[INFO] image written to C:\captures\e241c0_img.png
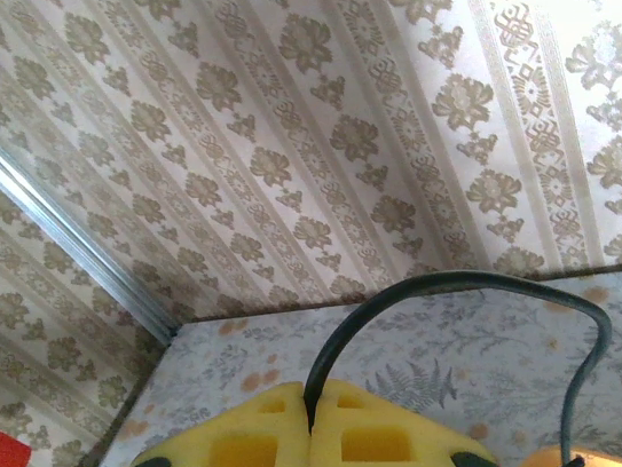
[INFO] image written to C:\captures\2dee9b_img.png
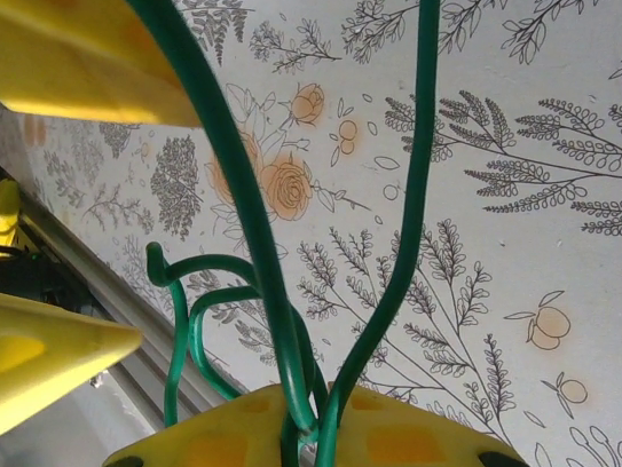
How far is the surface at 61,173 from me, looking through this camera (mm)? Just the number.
409
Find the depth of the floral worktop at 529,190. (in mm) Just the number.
135
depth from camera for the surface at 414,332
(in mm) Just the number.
166
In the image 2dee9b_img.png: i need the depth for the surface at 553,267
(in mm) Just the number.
132
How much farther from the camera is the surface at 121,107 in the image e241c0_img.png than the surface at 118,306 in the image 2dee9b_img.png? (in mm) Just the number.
324
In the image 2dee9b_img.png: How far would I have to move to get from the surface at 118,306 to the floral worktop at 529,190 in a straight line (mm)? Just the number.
306
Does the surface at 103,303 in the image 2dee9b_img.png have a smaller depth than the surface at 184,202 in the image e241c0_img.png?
yes
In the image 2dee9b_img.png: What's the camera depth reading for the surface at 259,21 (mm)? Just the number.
212
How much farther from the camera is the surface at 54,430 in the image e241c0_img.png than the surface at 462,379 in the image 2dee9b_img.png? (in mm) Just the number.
666
